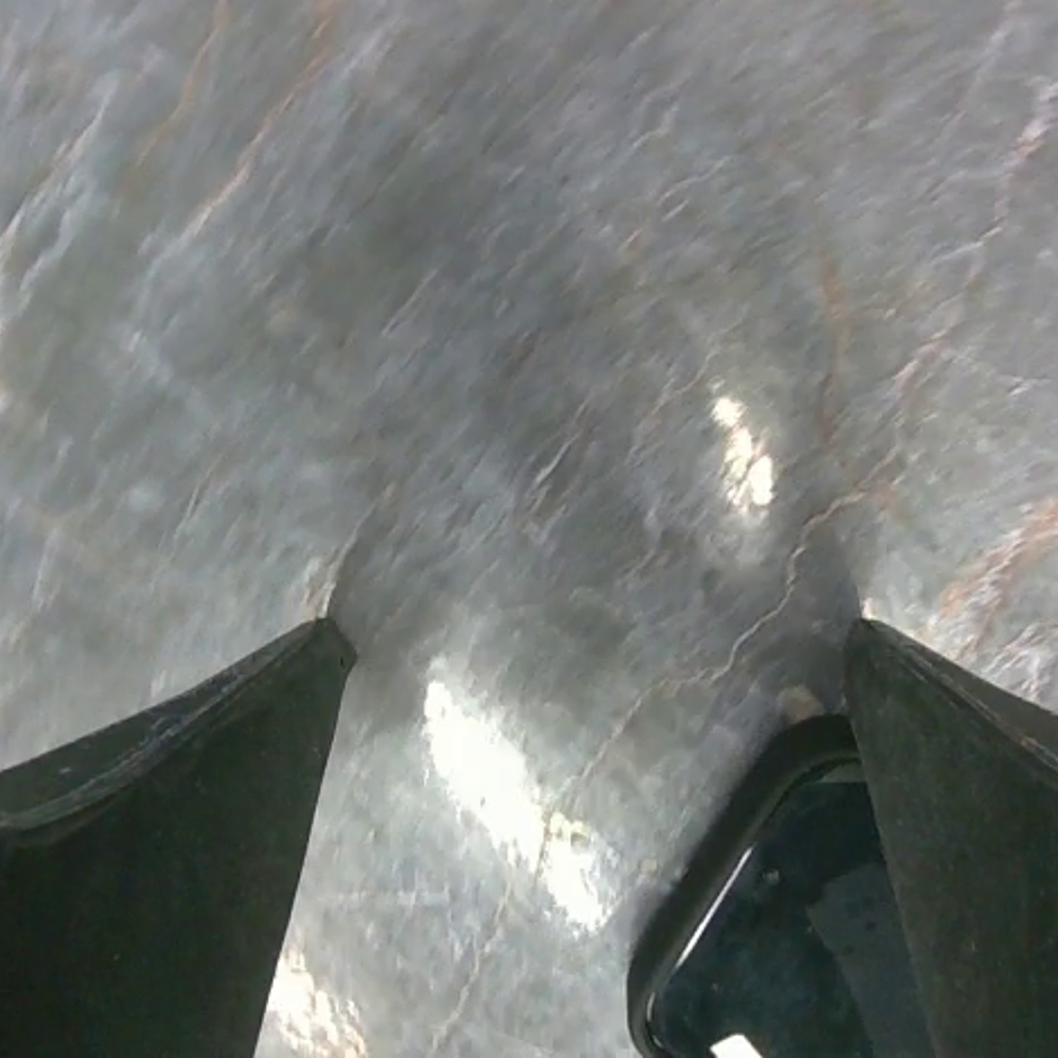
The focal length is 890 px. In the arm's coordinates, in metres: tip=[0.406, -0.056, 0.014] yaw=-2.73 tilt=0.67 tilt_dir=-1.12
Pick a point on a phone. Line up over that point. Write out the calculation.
Phone: pixel (774, 950)
Spot straight below the gripper: (592, 633)
Gap right in the image ≈ 0.034 m
Gap up in the image ≈ -0.063 m
Image right, in the arm's axes = (cos(yaw), sin(yaw)) = (cos(-2.73), sin(-2.73)) = (-0.916, -0.400)
Image up, in the arm's axes = (-sin(yaw), cos(yaw)) = (0.400, -0.916)
Move = gap right * image right + gap up * image up = 0.034 * (-0.916, -0.400) + (-0.063) * (0.400, -0.916) = (-0.056, 0.044) m
Goal = tip + move = (0.406, -0.056) + (-0.056, 0.044) = (0.350, -0.012) m
Distance to move = sqrt((-0.056)^2 + 0.044^2) = 0.071 m
Lined up to begin with (within 0.02 m)? 0.071 >= 0.02, so no
